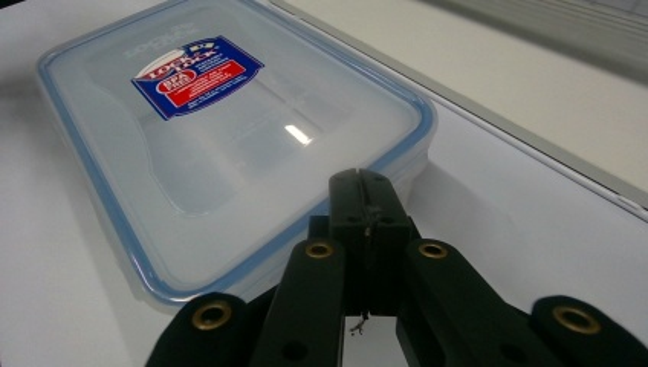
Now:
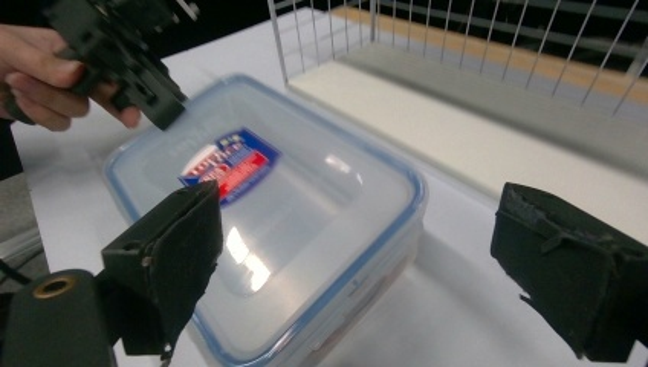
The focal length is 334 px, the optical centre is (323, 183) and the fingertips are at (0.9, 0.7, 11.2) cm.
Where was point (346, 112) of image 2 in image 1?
[337, 27]
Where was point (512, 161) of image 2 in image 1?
[533, 85]
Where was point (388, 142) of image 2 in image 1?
[388, 64]
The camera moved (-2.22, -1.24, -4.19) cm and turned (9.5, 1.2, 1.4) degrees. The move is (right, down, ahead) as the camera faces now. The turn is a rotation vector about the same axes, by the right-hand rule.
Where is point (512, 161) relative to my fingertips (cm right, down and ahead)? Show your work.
In image 1: (533, 85)
Lens distortion: small
With the camera's turn undone = (533, 85) rotated by (-9.5, -1.2, -1.4) degrees = (515, 139)
Shift in y = 139 - 161 = -22 px
Pixels from centre = 139 - 183 = -44 px
Depth = (focal length · move down - pixels from centre · move ahead) / shift = (334 · (-1.24) - (-44) · (-4.19)) / (-22) = (-414.16 - 184.36) / (-22) = -598.52 / (-22) = 27.2 cm
Right of the camera ≈ 15.6 cm
Down from the camera ≈ -1.8 cm
From the fingertips = (right, down, depth) - fingertips = (15.6, -1.8, 27.2) - (0.9, 0.7, 11.2) = (14.7, -2.5, 16.0) cm
Between the fingers? no
